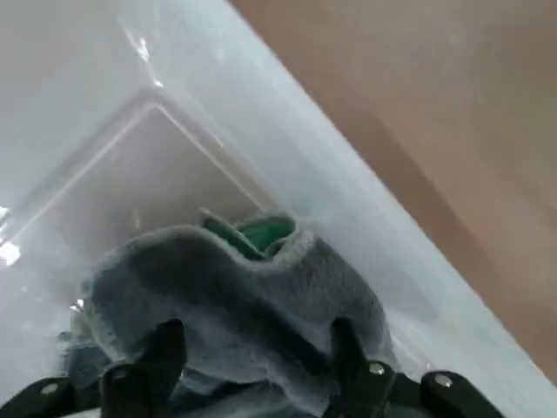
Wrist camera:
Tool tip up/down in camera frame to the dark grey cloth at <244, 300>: up
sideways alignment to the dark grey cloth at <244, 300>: 0.6 cm left
